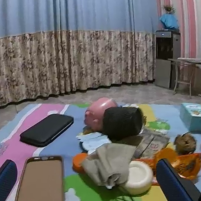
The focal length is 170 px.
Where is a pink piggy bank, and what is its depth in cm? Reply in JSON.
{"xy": [99, 113], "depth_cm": 40.0}
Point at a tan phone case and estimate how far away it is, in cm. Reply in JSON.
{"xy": [40, 190], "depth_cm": 24.1}
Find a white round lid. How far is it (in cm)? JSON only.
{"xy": [138, 180], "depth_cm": 23.3}
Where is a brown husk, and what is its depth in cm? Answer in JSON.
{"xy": [185, 143], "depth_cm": 29.3}
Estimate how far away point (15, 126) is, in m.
0.450
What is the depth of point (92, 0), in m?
2.181
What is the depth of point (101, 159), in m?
0.255
